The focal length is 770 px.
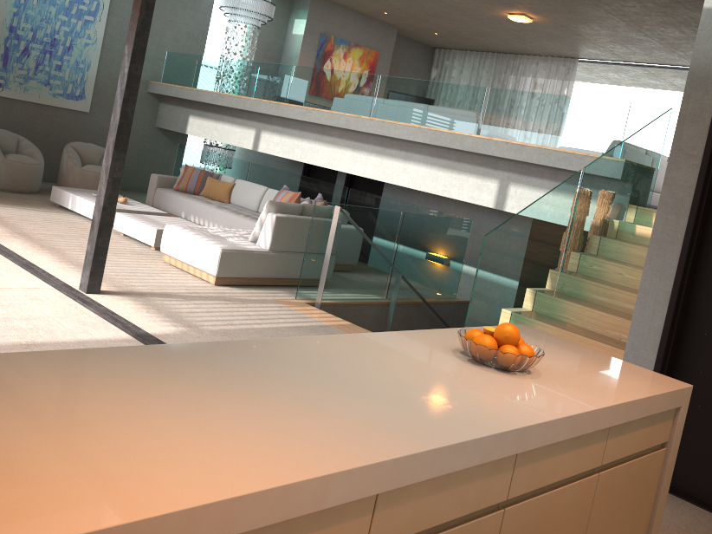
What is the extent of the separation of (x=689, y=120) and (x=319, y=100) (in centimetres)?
662

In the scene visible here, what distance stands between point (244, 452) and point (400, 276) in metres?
6.66

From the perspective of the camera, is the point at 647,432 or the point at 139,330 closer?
the point at 647,432

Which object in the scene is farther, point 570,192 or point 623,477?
point 570,192

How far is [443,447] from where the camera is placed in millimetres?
1929

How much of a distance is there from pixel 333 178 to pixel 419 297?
4665mm

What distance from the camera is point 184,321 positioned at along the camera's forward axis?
5.90 m

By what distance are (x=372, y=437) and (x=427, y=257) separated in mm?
7080

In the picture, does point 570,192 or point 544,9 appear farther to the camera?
point 544,9

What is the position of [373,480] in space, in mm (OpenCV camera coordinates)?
(38, 467, 1751)

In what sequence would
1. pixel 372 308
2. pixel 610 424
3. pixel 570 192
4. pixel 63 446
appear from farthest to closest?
pixel 372 308, pixel 570 192, pixel 610 424, pixel 63 446

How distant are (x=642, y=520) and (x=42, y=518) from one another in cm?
259

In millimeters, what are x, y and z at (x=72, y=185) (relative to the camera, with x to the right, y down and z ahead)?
(-4156, -1178, 11028)

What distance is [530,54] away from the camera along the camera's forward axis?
16.4 metres

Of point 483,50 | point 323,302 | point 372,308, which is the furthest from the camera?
point 483,50

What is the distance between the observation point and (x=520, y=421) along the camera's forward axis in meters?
2.25

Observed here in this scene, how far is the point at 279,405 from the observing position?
76.9 inches

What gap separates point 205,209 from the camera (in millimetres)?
10234

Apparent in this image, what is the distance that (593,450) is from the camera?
2660 mm

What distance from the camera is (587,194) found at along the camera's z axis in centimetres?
677

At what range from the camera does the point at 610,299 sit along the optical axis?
6.43 metres

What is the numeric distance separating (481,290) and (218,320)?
6.79ft

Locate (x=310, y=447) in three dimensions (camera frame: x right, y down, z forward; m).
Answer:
(-0.10, 0.39, 1.74)
